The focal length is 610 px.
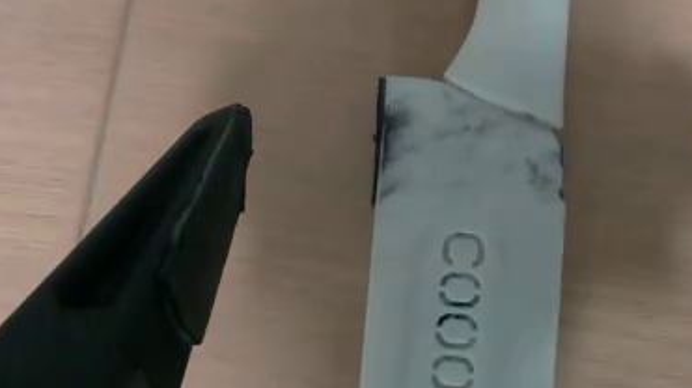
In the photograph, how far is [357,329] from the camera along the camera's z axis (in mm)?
148

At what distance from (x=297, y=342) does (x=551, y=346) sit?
6.0cm

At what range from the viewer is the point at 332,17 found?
158 mm

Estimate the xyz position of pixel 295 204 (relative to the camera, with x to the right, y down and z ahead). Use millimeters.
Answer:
(-12, 2, 154)

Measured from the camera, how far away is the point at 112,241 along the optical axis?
3.57 inches

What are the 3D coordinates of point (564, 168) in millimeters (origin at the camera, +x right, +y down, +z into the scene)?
(50, -6, 133)

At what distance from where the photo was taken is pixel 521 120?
130 millimetres

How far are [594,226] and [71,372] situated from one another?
11.3 centimetres

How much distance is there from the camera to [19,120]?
0.550ft

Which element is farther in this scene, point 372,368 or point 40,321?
point 372,368

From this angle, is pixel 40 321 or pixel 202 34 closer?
pixel 40 321

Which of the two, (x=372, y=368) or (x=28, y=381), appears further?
(x=372, y=368)

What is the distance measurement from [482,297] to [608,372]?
3.9cm

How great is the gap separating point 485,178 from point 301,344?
6.0cm

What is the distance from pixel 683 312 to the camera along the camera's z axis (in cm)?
13.6

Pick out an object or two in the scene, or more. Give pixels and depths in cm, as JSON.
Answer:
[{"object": "white knife", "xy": [472, 271], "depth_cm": 13.0}]

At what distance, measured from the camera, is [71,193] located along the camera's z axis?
0.16 metres

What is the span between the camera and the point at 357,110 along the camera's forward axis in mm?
154
